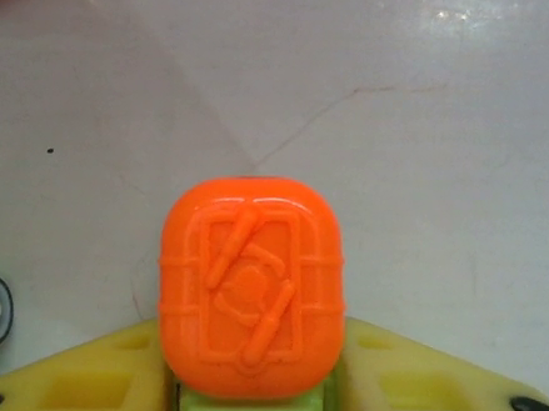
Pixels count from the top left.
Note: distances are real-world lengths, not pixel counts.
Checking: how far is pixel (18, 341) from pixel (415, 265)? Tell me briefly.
8.0 cm or so.
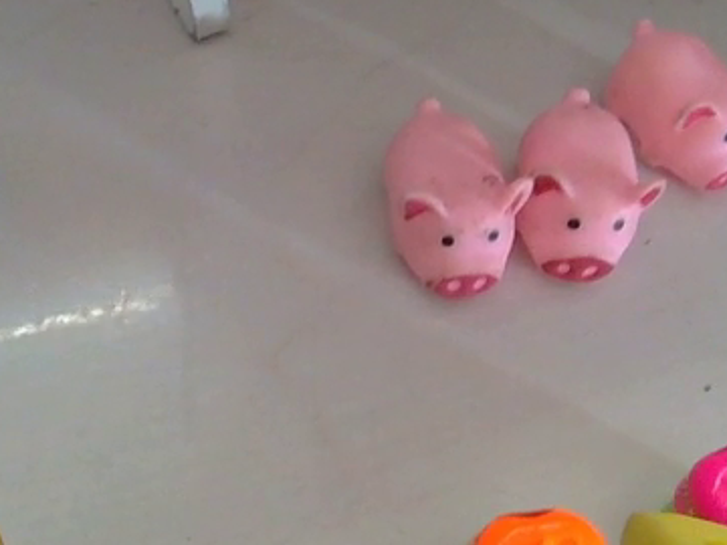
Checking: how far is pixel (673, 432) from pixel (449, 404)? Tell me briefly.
5.4 cm or so.
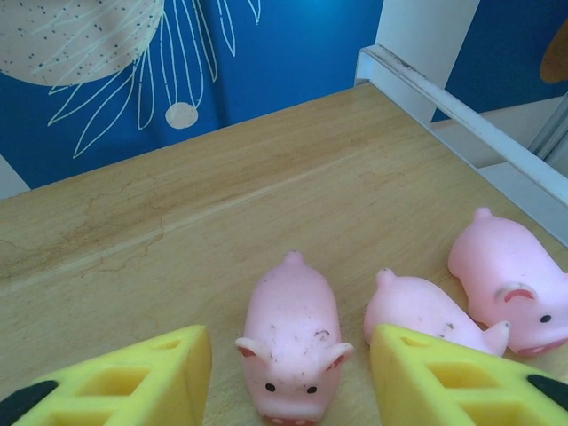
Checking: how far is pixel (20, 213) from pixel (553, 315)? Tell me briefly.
21.2 cm or so.
